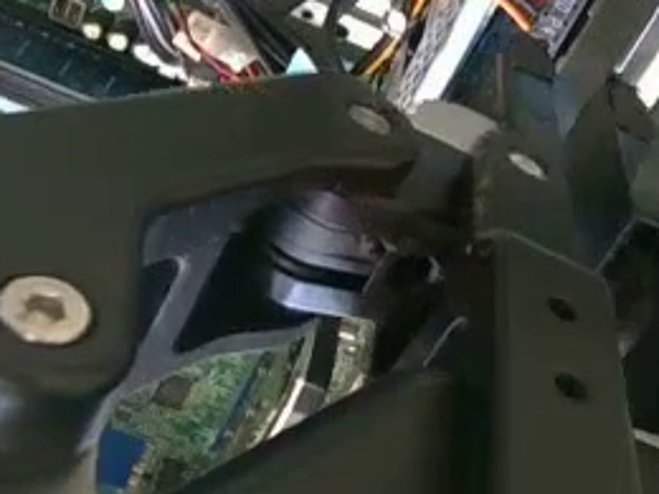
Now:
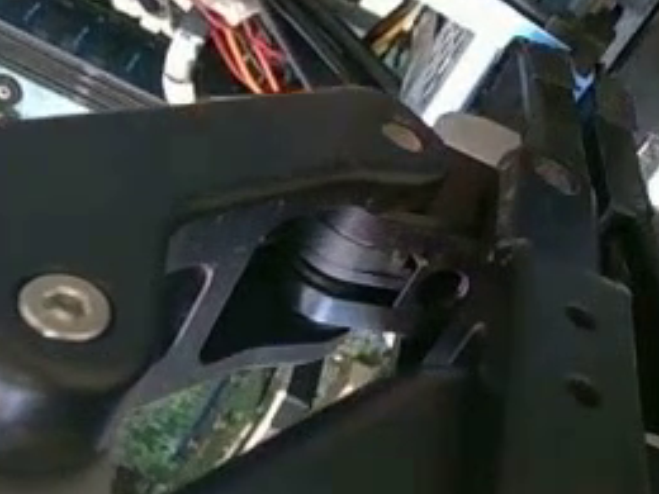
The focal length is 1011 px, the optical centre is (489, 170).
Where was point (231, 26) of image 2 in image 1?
[236, 72]
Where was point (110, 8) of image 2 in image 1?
[131, 59]
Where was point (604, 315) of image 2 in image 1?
on the gripper
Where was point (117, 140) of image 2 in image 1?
on the gripper
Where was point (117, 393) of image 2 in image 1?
on the gripper
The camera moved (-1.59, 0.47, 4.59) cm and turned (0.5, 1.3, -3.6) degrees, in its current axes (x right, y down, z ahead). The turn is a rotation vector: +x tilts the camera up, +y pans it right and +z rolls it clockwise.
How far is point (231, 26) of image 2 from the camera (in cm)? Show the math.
Same point in image 1: (236, 72)
Lens distortion: small
Corrected for the turn = (236, 72) rotated by (-0.5, -1.3, 3.6) degrees = (218, 64)
Disparity in y = 64 - 26 = 38 px
Pixels from centre = 64 - 170 = -106 px
Depth = (focal length × move down - pixels from centre × move ahead) / disparity = (1011 × 0.47 - (-106) × 4.59) / 38 = (475.17 - (-486.54)) / 38 = 961.71 / 38 = 25.3 cm
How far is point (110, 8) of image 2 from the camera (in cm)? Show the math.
Same point in image 1: (131, 59)
Lens distortion: small
Corrected for the turn = (131, 59) rotated by (-0.5, -1.3, 3.6) degrees = (113, 44)
Disparity in y = 44 - 8 = 36 px
Pixels from centre = 44 - 170 = -126 px
Depth = (focal length × move down - pixels from centre × move ahead) / disparity = (1011 × 0.47 - (-126) × 4.59) / 36 = (475.17 - (-578.34)) / 36 = 1053.51 / 36 = 29.3 cm
